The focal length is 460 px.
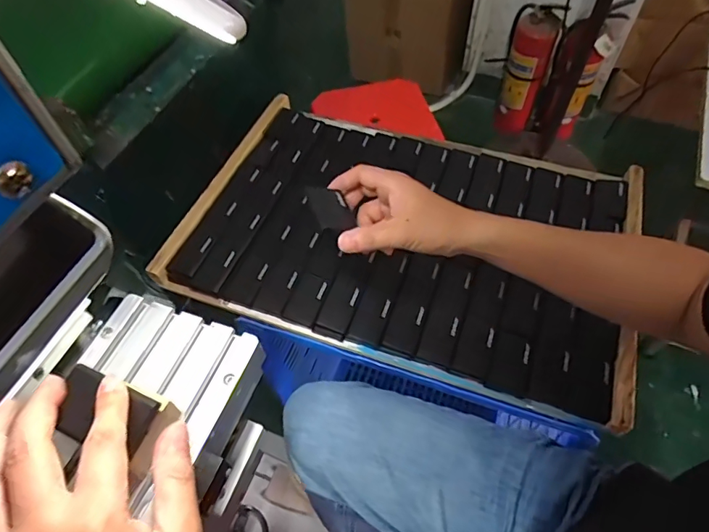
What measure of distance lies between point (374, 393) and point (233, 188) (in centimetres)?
37.0

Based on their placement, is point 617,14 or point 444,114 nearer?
point 617,14

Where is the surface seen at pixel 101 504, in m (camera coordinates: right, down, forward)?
(-0.129, 0.122, 0.234)

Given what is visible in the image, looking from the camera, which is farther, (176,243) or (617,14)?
(617,14)

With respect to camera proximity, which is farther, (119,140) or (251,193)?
(119,140)

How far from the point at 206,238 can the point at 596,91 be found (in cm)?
157.3

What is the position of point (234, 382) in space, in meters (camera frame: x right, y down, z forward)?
(-0.093, 0.090, 0.354)

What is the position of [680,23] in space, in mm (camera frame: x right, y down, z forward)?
(1049, -781, 1474)

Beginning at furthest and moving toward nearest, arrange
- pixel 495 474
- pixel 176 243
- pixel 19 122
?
pixel 176 243 → pixel 495 474 → pixel 19 122

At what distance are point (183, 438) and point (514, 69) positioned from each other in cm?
159.8

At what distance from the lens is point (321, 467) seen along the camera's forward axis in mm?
491

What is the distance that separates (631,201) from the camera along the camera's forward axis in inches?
25.16

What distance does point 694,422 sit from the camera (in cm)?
113.9

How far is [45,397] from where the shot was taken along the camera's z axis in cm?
26.9

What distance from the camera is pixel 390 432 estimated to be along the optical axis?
1.607ft

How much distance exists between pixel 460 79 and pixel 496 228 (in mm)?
1551

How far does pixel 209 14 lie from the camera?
201 millimetres

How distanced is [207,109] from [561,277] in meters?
0.949

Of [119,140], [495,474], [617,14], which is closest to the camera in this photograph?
[495,474]

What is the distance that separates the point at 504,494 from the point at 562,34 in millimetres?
1450

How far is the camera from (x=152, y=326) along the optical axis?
0.382 metres

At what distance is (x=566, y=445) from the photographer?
0.547 meters

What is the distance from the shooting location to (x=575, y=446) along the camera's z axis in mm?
529
